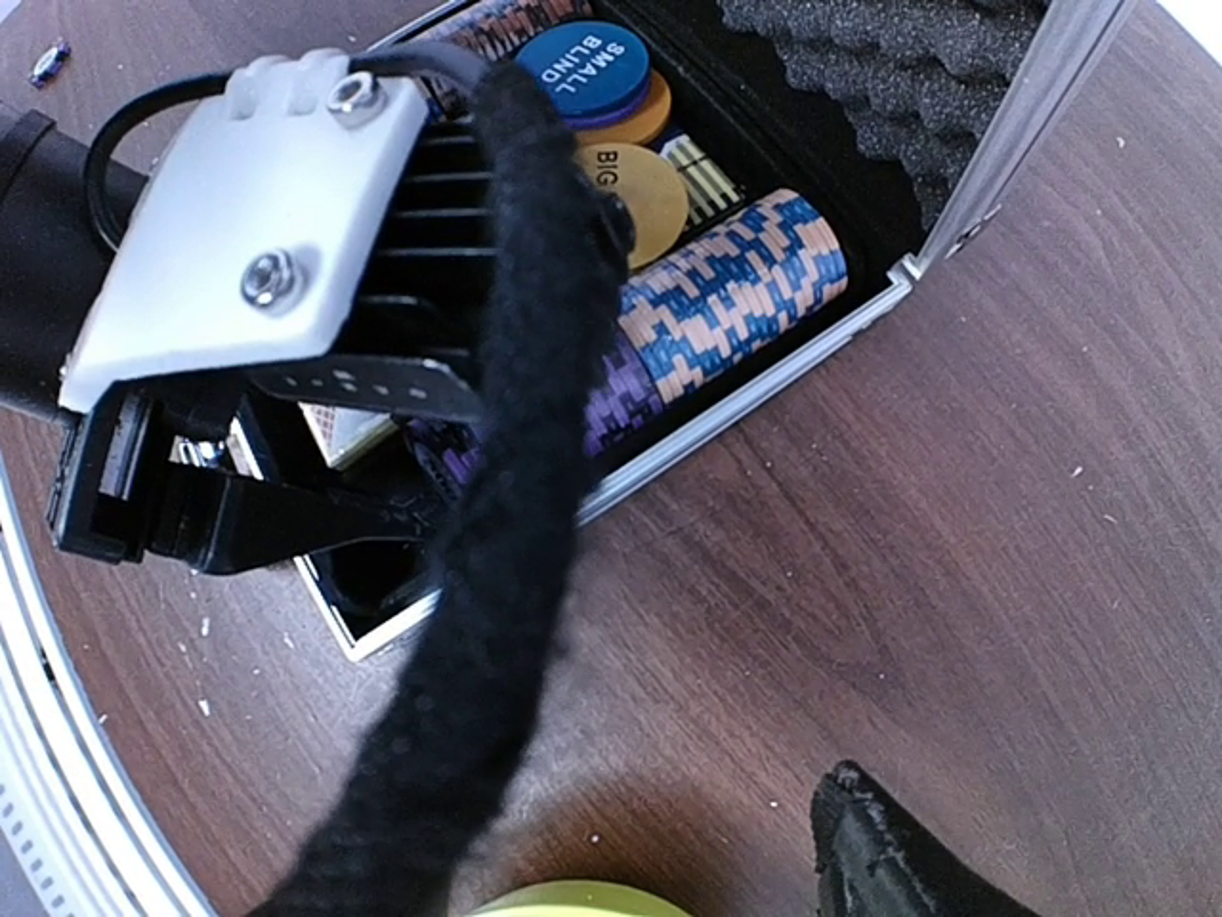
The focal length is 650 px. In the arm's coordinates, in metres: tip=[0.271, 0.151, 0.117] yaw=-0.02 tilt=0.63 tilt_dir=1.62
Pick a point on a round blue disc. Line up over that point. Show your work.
Round blue disc: pixel (592, 65)
Spot straight below the gripper: (646, 697)
Offset right in the picture ≈ -0.012 m
Offset up in the picture ≈ 0.207 m
Picture right, in the arm's axes = (cos(yaw), sin(yaw)) = (cos(-0.02), sin(-0.02)) = (1.000, -0.020)
Picture up, in the arm's axes = (-sin(yaw), cos(yaw)) = (0.020, 1.000)
Move = offset right × picture right + offset up × picture up = -0.012 × (1.000, -0.020) + 0.207 × (0.020, 1.000) = (-0.008, 0.207) m
Target = tip + move = (0.271, 0.151) + (-0.008, 0.207) = (0.263, 0.358) m
Distance to move = √((-0.008)² + 0.207²) = 0.207 m
Lined up to begin with (within 0.02 m)? 0.207 ≥ 0.02, so no
